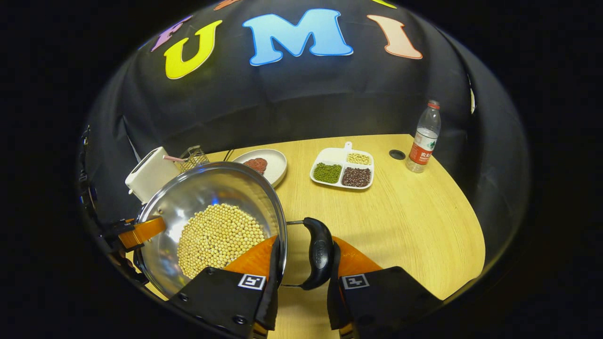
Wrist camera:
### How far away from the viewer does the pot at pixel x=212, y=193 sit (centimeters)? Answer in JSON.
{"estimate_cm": 22.5}

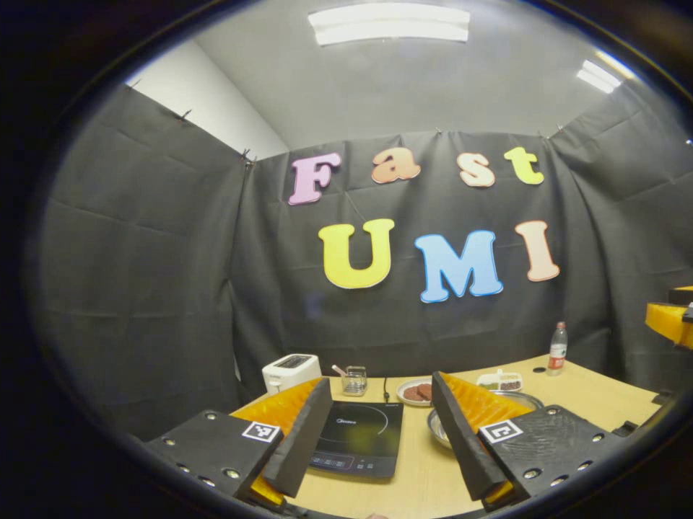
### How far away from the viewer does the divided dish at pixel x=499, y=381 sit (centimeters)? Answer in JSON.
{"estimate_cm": 56.4}

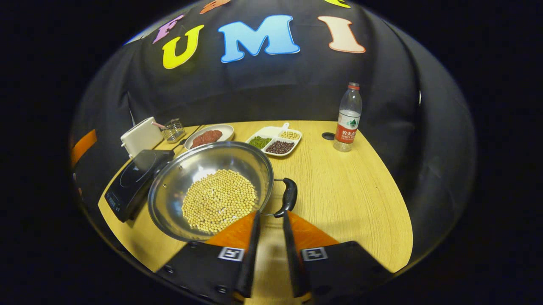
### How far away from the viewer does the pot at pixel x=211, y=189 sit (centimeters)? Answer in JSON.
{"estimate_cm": 27.5}

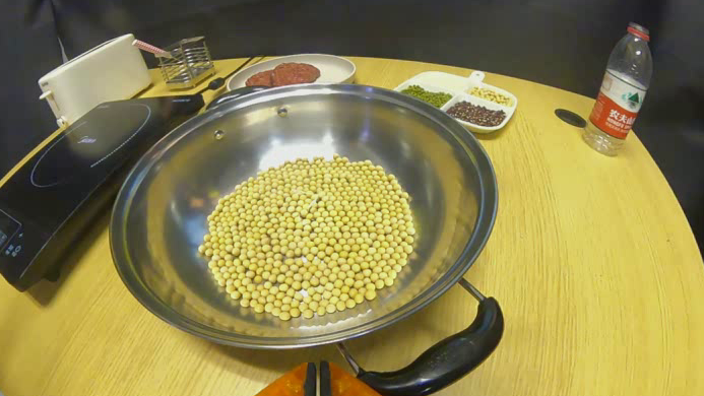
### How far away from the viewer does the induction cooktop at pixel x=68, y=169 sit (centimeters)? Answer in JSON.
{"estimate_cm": 27.9}

